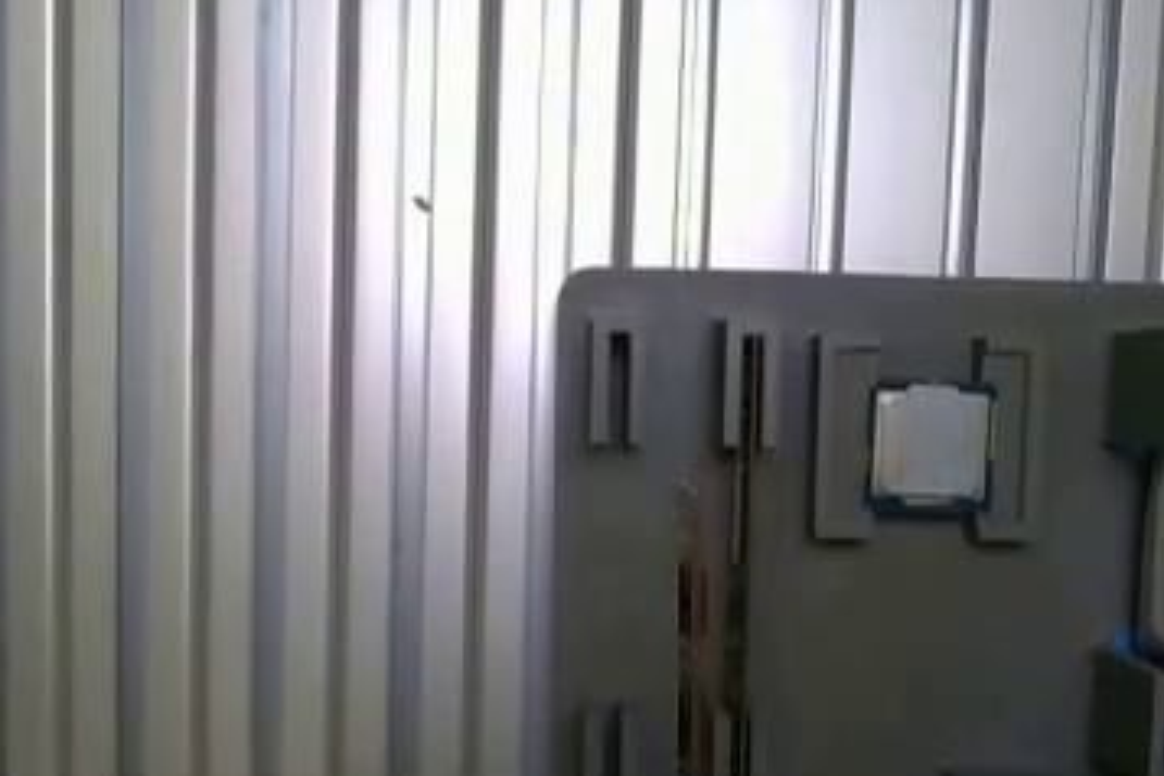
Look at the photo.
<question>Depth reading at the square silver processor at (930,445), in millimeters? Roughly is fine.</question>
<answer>~358 millimetres</answer>
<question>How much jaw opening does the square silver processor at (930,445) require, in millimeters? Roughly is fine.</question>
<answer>~33 millimetres</answer>
